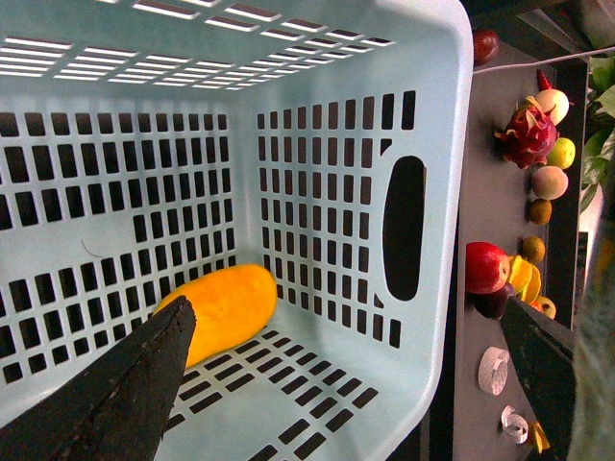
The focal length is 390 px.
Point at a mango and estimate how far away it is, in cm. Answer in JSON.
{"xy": [222, 307], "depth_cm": 32.7}
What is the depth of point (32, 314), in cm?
26.4
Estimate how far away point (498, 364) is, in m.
0.872
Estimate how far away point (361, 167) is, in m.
0.286
